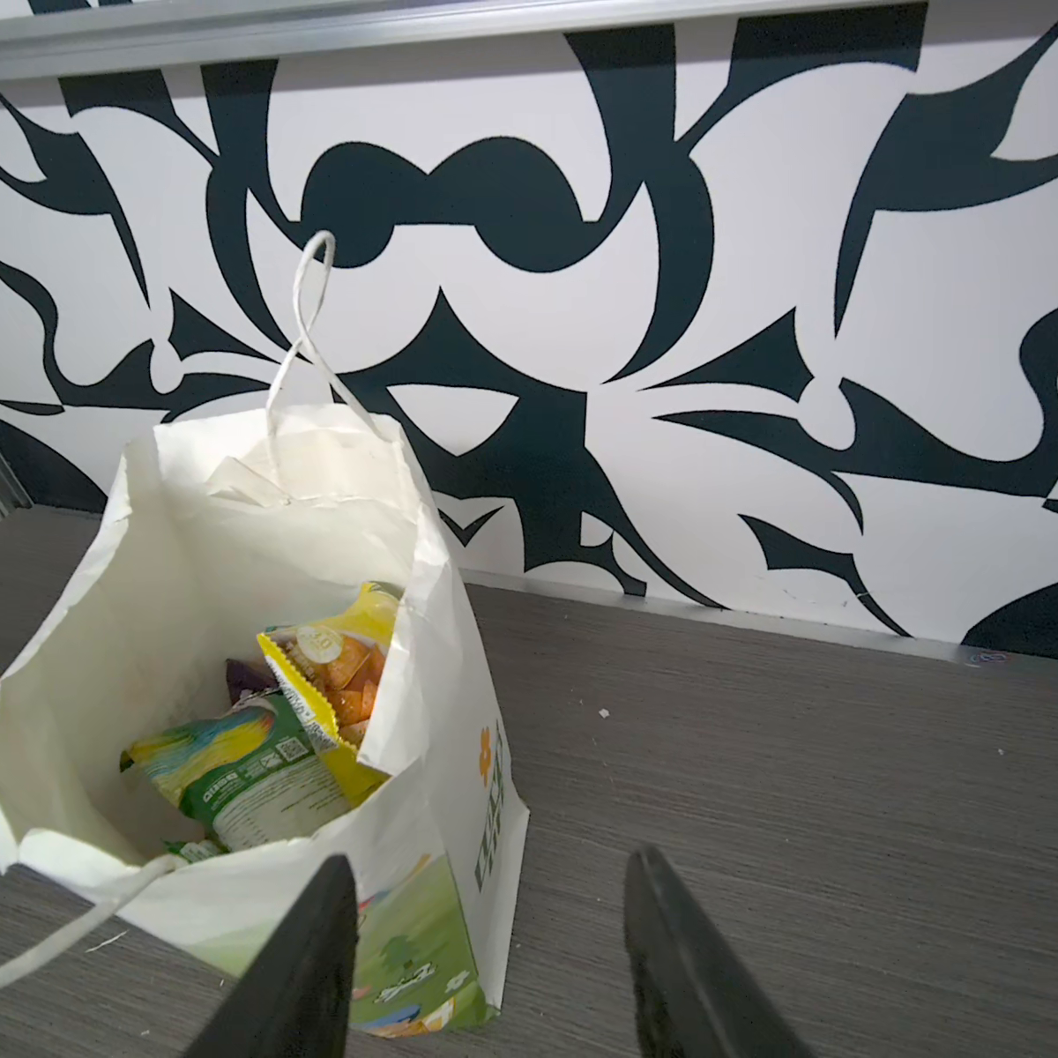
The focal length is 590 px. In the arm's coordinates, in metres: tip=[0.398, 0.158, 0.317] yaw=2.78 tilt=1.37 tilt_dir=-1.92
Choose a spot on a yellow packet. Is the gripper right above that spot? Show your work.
Yellow packet: pixel (332, 659)
Where the gripper would land: below the image
Gap right in the image ≈ -0.074 m
Gap up in the image ≈ 0.129 m
Image right, in the arm's axes = (cos(yaw), sin(yaw)) = (cos(2.78), sin(2.78)) = (-0.935, 0.354)
Image up, in the arm's axes = (-sin(yaw), cos(yaw)) = (-0.354, -0.935)
Move = gap right × image right + gap up × image up = -0.074 × (-0.935, 0.354) + 0.129 × (-0.354, -0.935) = (0.024, -0.147) m
New position = tip + move = (0.398, 0.158) + (0.024, -0.147) = (0.422, 0.011) m
Length of the move = √(0.024² + (-0.147)²) = 0.149 m
Lined up (within 0.02 m)? 0.149 ≥ 0.02, so no
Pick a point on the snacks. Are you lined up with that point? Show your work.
Snacks: pixel (269, 733)
Where the gripper would land: below the image
Gap right in the image ≈ -0.123 m
Gap up in the image ≈ 0.136 m
Image right, in the arm's axes = (cos(yaw), sin(yaw)) = (cos(2.78), sin(2.78)) = (-0.935, 0.354)
Image up, in the arm's axes = (-sin(yaw), cos(yaw)) = (-0.354, -0.935)
Move = gap right × image right + gap up × image up = -0.123 × (-0.935, 0.354) + 0.136 × (-0.354, -0.935) = (0.067, -0.171) m
New position = tip + move = (0.398, 0.158) + (0.067, -0.171) = (0.465, -0.013) m
Length of the move = √(0.067² + (-0.171)²) = 0.184 m
Lined up (within 0.02 m)? 0.184 ≥ 0.02, so no
